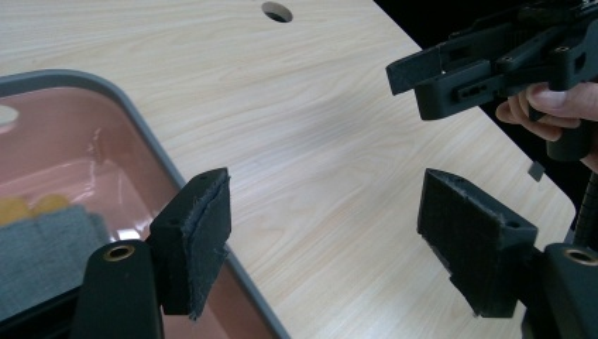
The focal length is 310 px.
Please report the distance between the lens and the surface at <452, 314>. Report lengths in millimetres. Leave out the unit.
306
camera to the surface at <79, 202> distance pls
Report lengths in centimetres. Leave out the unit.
23.2
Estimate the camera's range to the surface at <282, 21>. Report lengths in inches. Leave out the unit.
18.9
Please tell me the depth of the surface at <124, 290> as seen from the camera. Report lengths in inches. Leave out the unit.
2.1
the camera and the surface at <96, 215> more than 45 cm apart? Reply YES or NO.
NO
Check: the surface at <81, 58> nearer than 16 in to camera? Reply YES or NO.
YES
